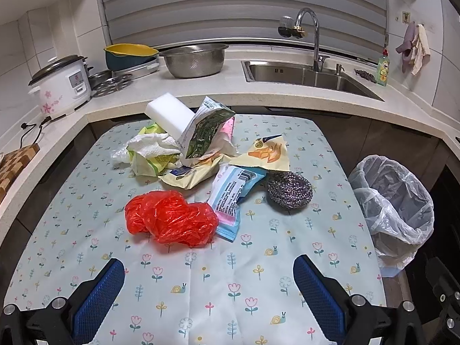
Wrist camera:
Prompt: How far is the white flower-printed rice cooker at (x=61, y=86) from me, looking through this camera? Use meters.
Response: 0.547 meters

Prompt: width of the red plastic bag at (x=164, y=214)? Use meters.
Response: 0.073 meters

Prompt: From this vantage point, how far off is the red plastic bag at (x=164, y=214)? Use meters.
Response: 0.261 meters

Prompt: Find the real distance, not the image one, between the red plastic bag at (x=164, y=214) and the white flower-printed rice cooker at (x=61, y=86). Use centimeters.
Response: 70.9 centimeters

